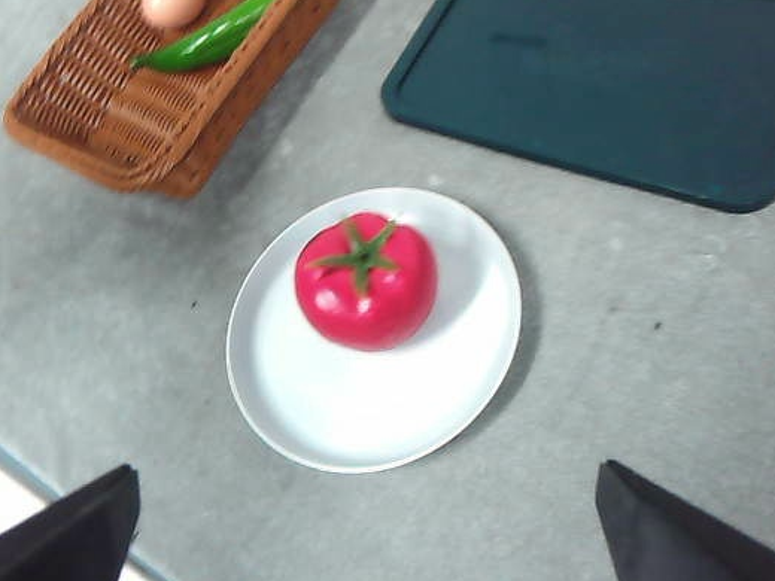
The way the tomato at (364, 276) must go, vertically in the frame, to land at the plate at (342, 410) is down.
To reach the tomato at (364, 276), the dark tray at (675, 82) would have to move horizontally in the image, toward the left.
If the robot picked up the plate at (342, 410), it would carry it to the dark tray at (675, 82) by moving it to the right in the frame.
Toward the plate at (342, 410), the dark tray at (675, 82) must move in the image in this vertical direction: down.
